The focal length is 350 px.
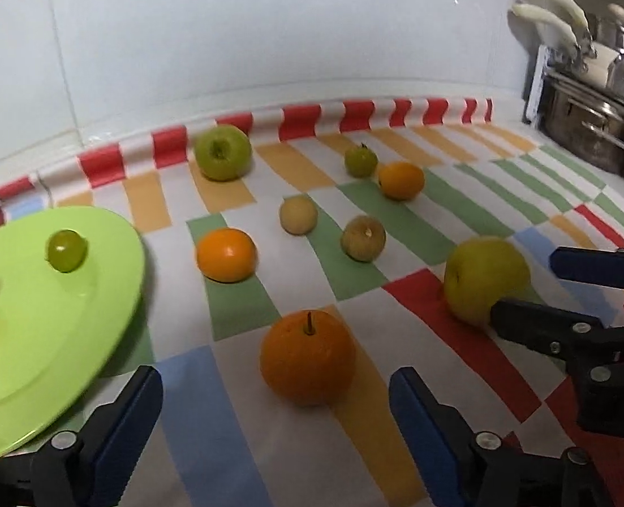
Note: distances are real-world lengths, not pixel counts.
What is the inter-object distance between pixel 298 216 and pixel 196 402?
133 millimetres

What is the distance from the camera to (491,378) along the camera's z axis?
0.153 m

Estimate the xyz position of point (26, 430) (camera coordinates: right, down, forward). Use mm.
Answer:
(-117, 72, 94)

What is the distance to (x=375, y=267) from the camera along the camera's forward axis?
21.3 centimetres

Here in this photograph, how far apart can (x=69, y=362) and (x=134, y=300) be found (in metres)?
0.047

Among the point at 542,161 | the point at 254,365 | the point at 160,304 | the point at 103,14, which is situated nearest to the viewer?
the point at 254,365

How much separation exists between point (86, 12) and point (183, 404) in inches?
12.87

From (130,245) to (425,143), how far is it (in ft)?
1.107

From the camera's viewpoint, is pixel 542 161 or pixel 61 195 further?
pixel 542 161

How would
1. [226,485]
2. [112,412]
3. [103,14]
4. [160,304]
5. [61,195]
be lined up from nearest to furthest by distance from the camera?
[112,412]
[226,485]
[160,304]
[103,14]
[61,195]

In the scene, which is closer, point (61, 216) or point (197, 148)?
point (61, 216)

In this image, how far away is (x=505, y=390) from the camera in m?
0.147

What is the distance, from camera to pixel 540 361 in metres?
0.160

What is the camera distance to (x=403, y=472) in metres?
0.118

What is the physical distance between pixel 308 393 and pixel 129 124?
0.998ft

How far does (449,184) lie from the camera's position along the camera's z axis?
12.12 inches

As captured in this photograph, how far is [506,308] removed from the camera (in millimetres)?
130

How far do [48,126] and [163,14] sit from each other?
15.3 centimetres

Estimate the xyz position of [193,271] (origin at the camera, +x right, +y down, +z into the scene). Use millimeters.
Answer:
(-72, 10, 204)

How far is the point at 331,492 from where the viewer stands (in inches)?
4.39

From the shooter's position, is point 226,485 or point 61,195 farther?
point 61,195

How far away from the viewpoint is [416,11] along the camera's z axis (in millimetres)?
354

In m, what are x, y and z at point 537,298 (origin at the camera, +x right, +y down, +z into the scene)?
(0.153, 0.027, 0.198)
